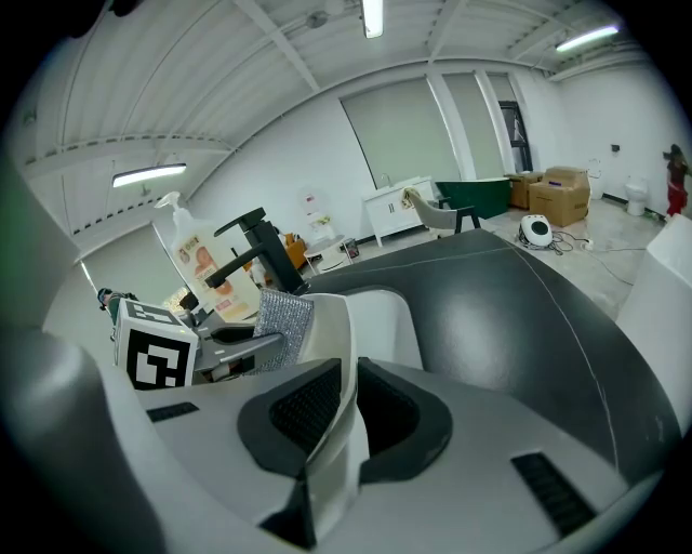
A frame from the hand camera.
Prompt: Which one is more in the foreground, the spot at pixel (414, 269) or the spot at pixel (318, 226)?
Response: The spot at pixel (414, 269).

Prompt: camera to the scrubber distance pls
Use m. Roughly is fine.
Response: Close to 0.2 meters.

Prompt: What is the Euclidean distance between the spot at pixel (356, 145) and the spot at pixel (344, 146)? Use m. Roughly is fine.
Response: Straight line: 0.2 meters.

